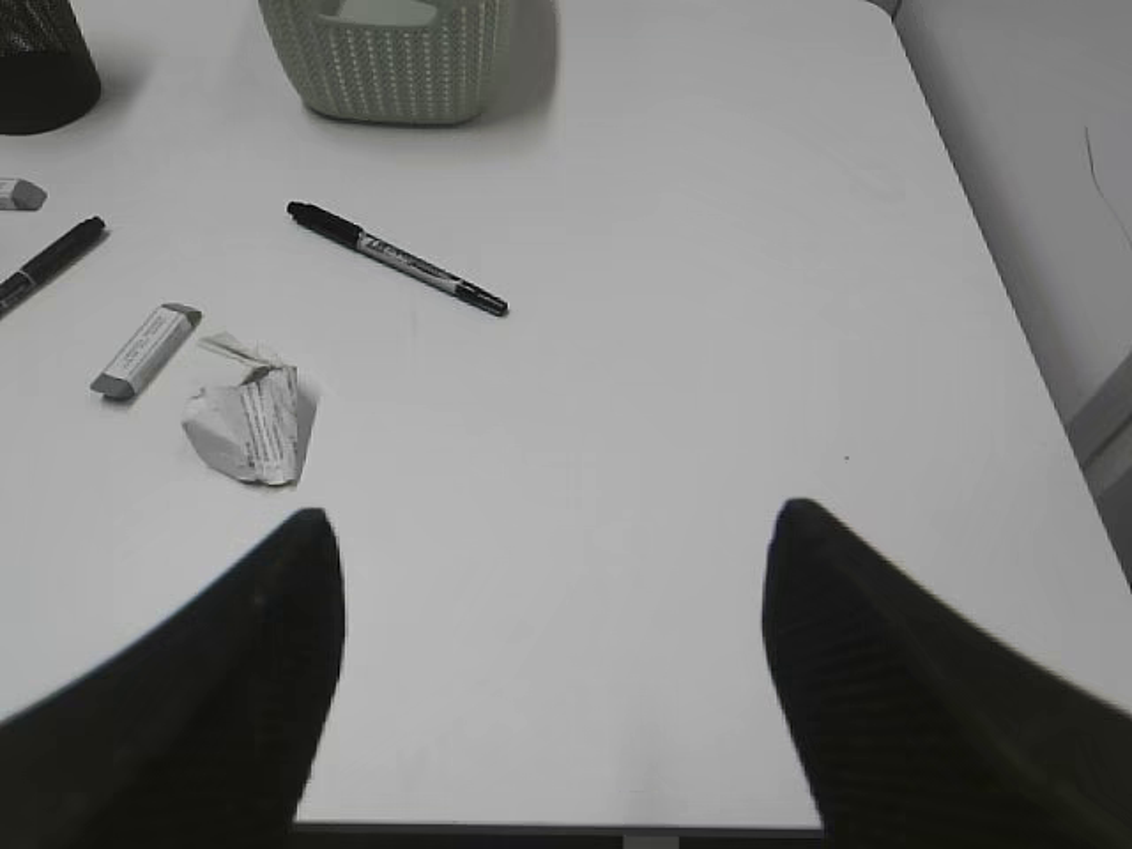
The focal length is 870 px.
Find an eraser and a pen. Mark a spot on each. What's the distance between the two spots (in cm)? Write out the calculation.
Eraser: pixel (170, 322), depth ≈ 41.9 cm
Pen: pixel (315, 220), depth ≈ 47.4 cm
Difference in the image plane ≈ 8.0 cm
Depth difference = 47.4 - 41.9 = 5.5 cm
Total distance = √(difference in the image plane² + depth difference²) = √(8.0² + 5.5²) = 9.7 cm
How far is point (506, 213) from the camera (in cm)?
49.6
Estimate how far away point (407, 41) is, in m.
0.481
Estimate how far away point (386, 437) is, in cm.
39.9
